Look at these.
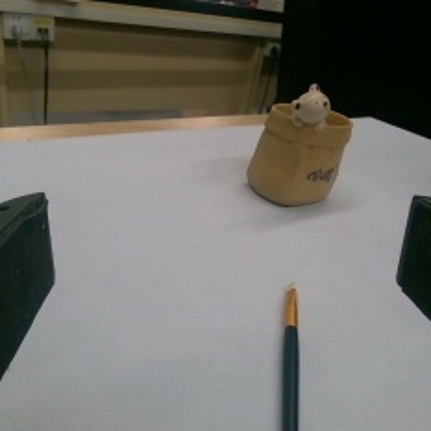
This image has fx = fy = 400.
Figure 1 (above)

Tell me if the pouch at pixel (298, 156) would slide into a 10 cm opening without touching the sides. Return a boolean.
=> true
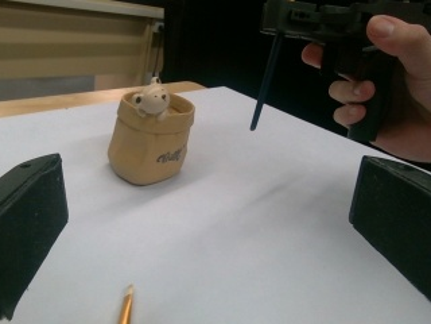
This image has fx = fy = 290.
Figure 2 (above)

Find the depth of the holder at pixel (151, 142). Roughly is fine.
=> 27 cm
